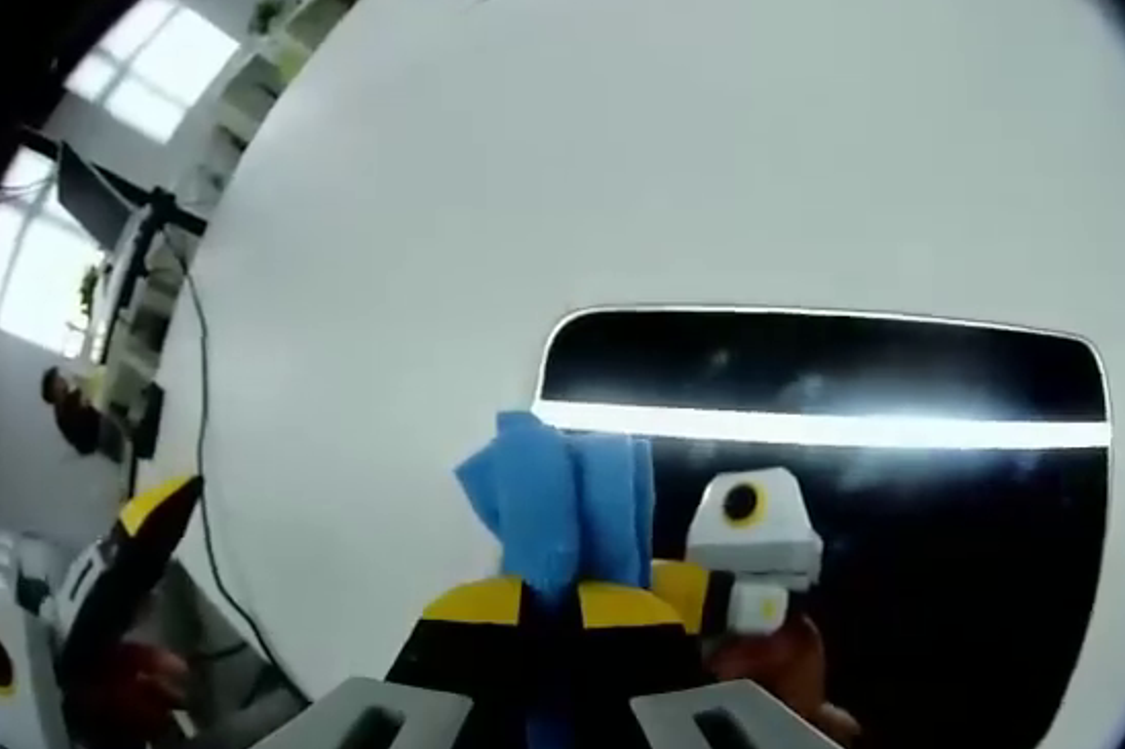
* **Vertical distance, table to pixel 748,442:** 0 centimeters.
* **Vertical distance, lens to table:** 14 centimeters.
